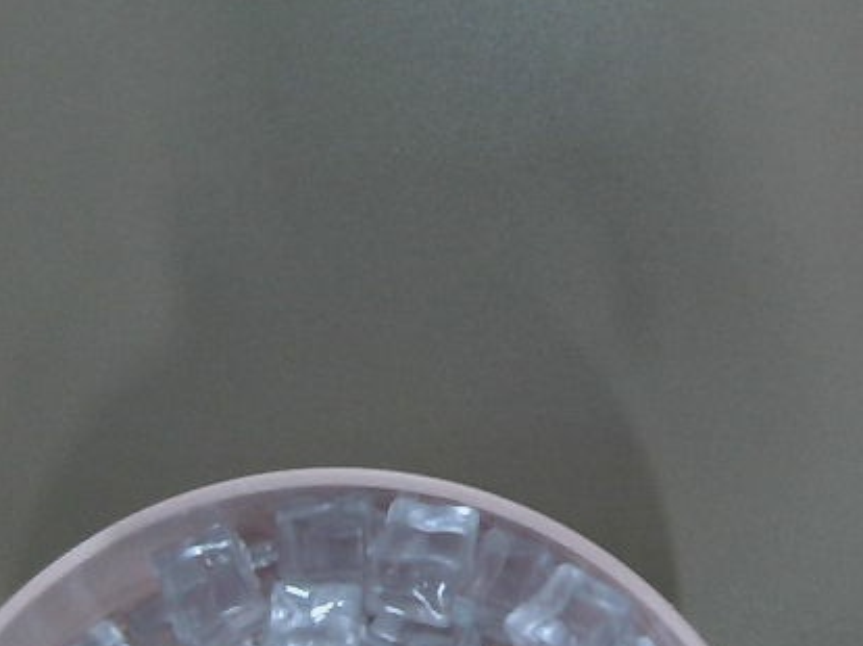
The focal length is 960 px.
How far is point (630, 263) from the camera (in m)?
0.30
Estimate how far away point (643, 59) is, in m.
0.30
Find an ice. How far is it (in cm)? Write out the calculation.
Position in the image: (211, 590)
Edges: (167, 606), (256, 575)
Size in the image = √((256 - 167)² + (606 - 575)²) = 94 px
Actual size ≈ 2.5 cm
Distance from the camera = focal length · actual size / size in the image = 960 · 2.5 / 94 = 25.5 cm
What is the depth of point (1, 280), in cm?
30.1
